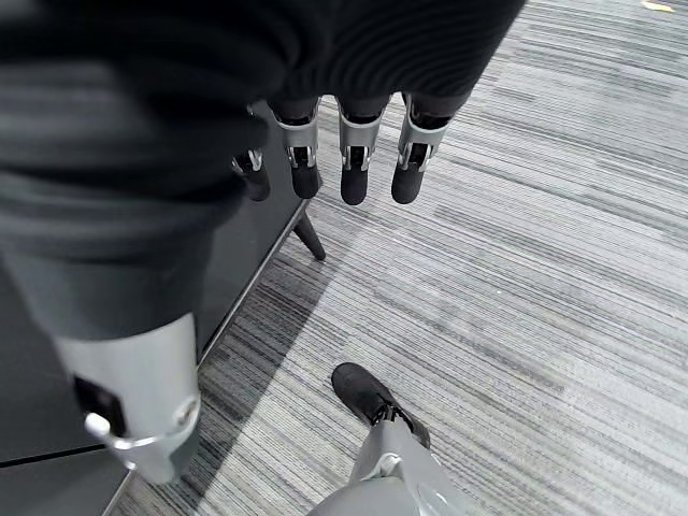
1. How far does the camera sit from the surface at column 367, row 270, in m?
Estimated at 0.662 m.
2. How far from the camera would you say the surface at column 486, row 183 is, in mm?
671 mm or so.
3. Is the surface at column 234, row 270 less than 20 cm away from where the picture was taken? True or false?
False
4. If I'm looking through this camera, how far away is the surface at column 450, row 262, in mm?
Somewhere near 629 mm.
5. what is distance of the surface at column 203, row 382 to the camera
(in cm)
Looks like 65.6 cm.
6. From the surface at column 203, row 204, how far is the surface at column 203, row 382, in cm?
Approximately 66.6 cm.
